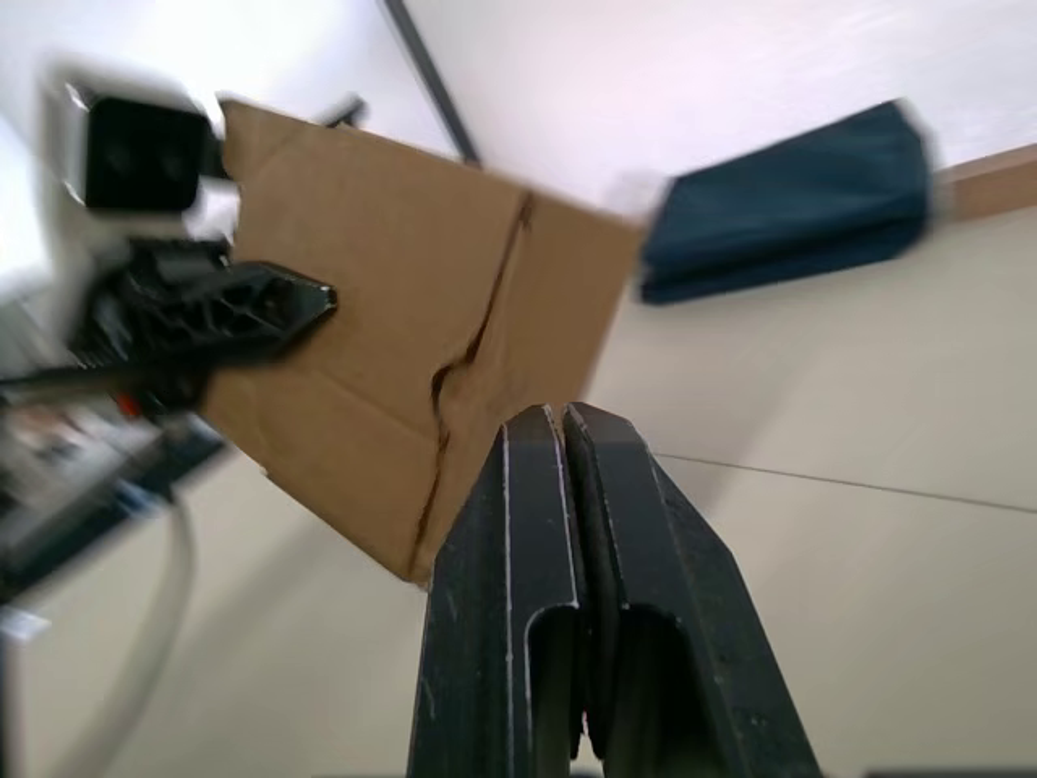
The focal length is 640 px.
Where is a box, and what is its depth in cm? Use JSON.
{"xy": [477, 282], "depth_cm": 14.3}
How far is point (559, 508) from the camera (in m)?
0.068
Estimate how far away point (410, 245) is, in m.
0.154
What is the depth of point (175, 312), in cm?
18.7
